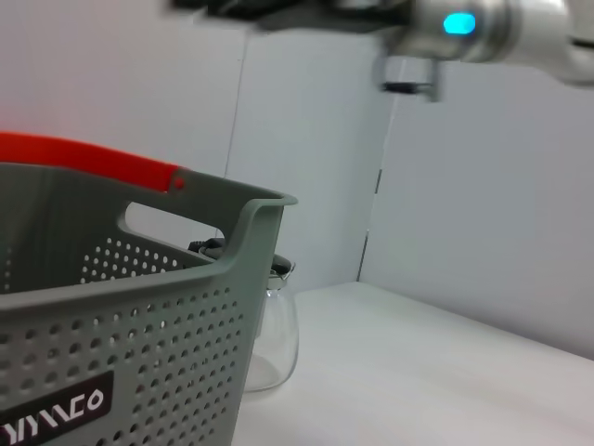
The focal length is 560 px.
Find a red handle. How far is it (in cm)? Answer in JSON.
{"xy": [84, 158], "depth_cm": 48.5}
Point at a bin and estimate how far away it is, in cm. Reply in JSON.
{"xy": [186, 325], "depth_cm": 29.7}
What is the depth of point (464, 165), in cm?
94.0
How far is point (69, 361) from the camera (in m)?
0.235
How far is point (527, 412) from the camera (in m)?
0.596
